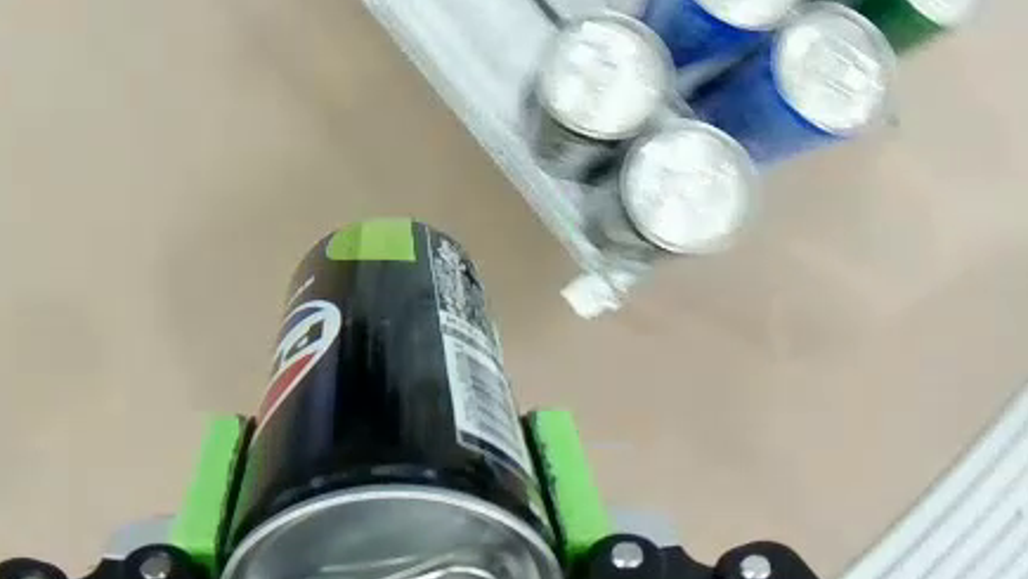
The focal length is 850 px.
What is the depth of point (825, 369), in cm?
42.4
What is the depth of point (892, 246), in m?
0.43
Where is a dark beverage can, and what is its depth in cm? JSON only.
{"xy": [603, 83], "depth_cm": 32.2}
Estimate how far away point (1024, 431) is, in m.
0.53
